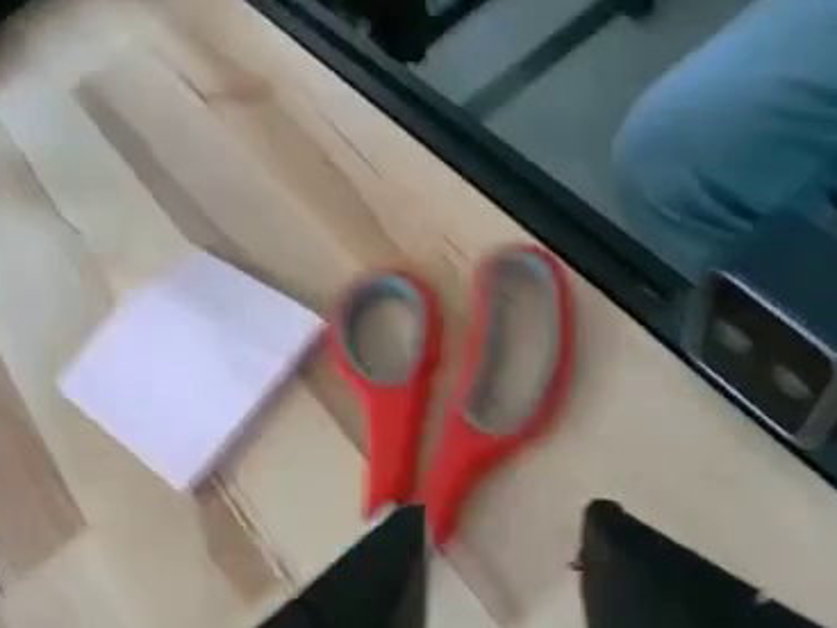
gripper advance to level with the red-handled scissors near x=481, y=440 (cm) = 11.7
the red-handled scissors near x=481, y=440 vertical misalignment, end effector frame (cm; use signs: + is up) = -3.1
